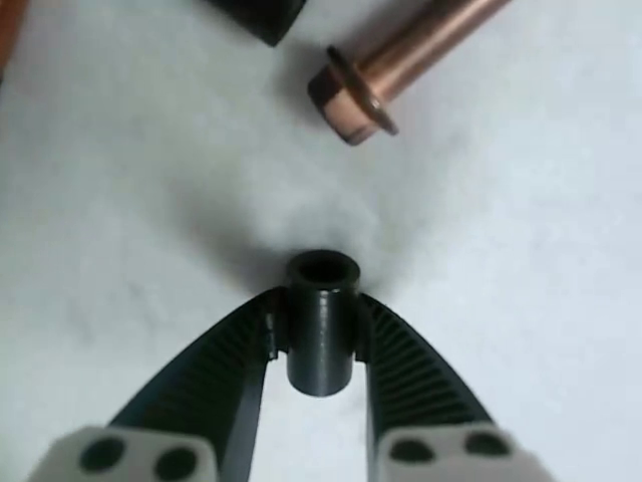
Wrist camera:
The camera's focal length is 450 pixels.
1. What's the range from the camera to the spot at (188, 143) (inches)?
5.3 inches.
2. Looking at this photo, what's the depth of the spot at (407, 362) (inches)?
4.0 inches.
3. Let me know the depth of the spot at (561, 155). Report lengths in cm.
12.7 centimeters.
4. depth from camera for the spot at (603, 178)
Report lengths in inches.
5.1 inches.
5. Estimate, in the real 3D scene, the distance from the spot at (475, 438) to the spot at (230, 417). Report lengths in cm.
4.4 centimeters.
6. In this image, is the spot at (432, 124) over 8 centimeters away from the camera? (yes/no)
Yes.
